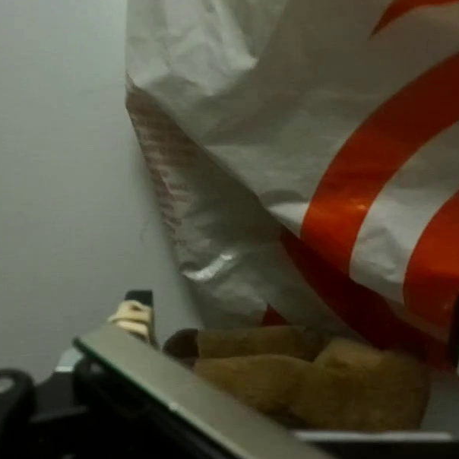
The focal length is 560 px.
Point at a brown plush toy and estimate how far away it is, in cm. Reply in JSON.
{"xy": [313, 378], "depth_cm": 23.6}
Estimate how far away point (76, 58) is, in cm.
25.4
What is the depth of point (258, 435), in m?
0.085
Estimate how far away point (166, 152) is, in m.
0.247
